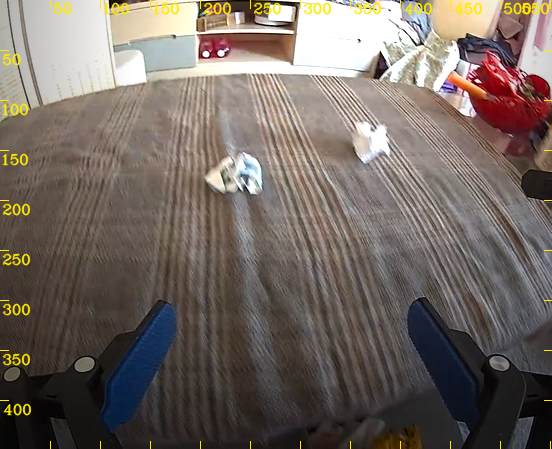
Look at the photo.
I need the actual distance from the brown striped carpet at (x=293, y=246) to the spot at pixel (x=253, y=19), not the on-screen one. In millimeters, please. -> 1581
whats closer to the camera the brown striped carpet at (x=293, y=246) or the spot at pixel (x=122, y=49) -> brown striped carpet at (x=293, y=246)
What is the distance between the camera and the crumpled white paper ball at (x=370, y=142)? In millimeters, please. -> 317
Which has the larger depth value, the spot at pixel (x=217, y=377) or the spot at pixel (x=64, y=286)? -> spot at pixel (x=64, y=286)
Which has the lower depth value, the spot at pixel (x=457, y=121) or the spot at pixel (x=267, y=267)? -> spot at pixel (x=267, y=267)
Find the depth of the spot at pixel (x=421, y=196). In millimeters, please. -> 305
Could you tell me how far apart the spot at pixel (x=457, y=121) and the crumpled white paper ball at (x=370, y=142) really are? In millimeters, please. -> 291
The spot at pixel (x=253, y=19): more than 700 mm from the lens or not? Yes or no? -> Yes
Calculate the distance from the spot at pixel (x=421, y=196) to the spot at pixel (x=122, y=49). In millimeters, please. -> 1532
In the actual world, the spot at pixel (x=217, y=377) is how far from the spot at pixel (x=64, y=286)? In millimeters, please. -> 153
